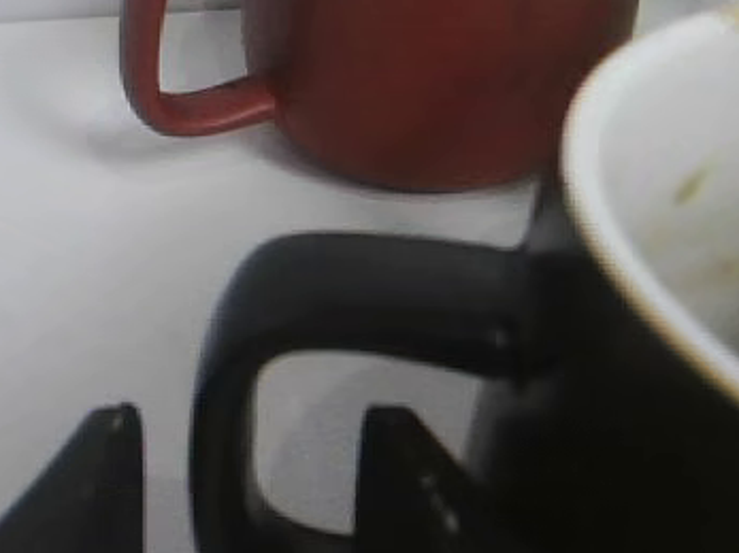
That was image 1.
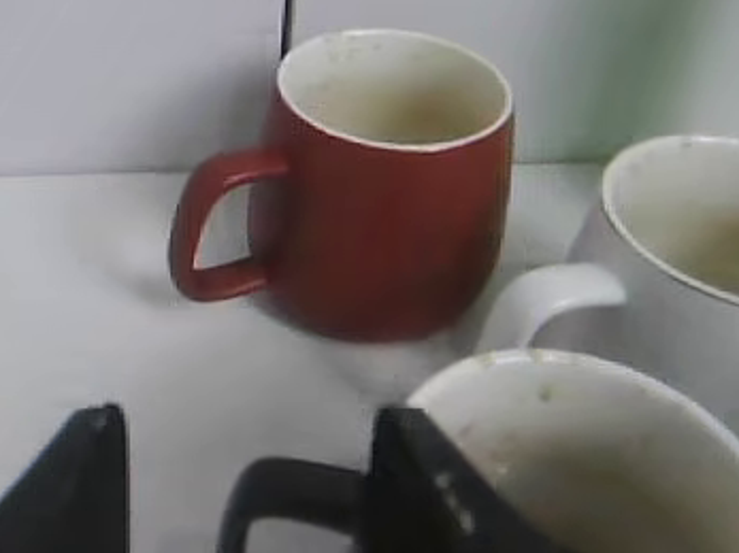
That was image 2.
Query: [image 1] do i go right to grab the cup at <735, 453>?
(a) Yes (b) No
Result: a
